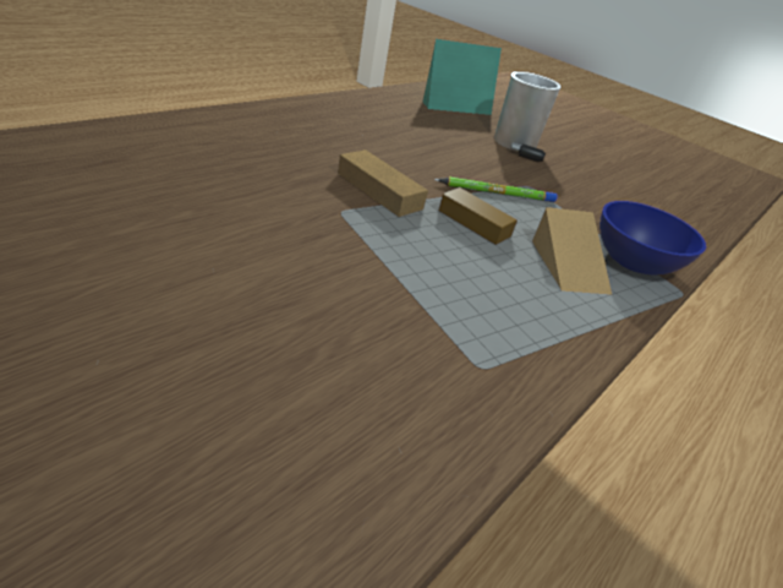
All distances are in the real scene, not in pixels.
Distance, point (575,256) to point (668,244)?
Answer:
13 cm.
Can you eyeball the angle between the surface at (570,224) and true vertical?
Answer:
64°.
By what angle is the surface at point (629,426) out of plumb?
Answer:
90°.
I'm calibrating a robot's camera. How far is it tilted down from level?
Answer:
38°.
